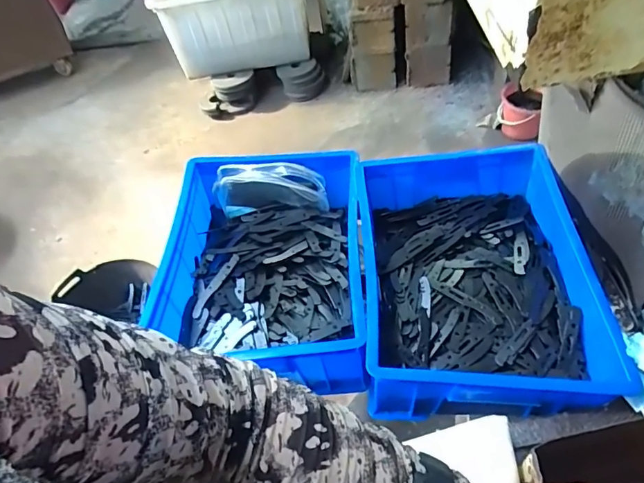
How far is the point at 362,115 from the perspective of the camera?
2045mm

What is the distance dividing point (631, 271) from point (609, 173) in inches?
5.10

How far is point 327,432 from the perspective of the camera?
283 mm

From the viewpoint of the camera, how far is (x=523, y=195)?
0.777 m

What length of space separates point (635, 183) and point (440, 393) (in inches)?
13.13

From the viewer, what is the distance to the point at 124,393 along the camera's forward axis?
8.61 inches

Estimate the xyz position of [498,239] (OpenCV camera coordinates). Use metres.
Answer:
(0.281, -0.002, 0.695)

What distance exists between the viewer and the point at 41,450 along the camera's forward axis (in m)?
0.189

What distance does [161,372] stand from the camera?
0.786 feet

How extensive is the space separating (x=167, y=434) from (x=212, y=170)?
63.3 cm

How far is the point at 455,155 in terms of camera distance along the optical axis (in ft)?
2.432

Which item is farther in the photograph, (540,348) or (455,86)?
(455,86)

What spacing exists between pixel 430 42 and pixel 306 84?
61.0 cm

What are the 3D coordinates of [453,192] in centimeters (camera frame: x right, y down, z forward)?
(23.5, -8.5, 79.0)

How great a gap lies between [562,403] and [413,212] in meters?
0.376

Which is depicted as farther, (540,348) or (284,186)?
(284,186)

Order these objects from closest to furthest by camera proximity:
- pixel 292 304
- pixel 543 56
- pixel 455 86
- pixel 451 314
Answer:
pixel 543 56
pixel 451 314
pixel 292 304
pixel 455 86

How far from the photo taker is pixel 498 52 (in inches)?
16.61

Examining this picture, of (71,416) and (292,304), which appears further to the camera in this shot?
(292,304)

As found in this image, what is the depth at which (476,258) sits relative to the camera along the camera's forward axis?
681mm

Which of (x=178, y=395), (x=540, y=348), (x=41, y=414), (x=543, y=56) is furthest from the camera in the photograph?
(x=540, y=348)

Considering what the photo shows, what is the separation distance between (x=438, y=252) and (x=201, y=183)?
434mm

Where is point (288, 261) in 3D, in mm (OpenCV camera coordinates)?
(-55, 35, 747)
